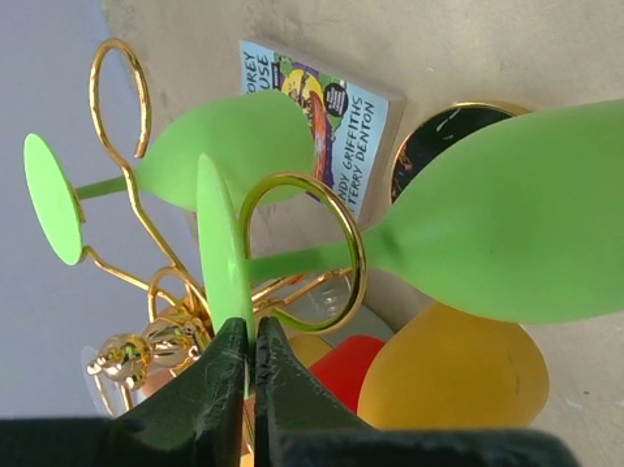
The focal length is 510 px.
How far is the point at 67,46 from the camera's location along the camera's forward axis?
76.9 cm

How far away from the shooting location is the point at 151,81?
0.74m

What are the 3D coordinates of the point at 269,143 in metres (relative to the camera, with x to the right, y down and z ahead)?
(-0.028, -0.058, 0.330)

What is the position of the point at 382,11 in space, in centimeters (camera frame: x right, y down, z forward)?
(6.1, -19.5, 45.2)

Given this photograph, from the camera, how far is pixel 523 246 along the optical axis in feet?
0.49

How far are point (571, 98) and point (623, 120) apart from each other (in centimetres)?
22.6

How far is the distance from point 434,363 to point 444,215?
118 millimetres

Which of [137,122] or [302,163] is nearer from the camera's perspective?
[302,163]

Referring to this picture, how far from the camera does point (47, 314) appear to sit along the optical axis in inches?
25.24

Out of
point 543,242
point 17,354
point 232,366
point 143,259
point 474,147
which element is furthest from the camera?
point 143,259

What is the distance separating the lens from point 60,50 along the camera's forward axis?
762mm

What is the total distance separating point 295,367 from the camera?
0.10 meters

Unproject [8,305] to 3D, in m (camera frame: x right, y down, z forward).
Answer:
(-0.387, 0.091, 0.618)

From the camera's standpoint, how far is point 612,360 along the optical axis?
39.2 centimetres

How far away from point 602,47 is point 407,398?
0.895 ft

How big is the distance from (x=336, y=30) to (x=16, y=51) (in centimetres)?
51.8

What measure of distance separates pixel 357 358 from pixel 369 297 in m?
0.20

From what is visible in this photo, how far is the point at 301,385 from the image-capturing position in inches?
3.72

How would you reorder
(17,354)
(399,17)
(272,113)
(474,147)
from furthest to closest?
(17,354) > (399,17) > (272,113) > (474,147)

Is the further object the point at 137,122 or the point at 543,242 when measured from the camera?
the point at 137,122

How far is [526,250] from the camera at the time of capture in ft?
0.49

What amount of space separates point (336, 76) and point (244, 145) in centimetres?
19.2

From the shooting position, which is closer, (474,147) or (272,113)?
(474,147)
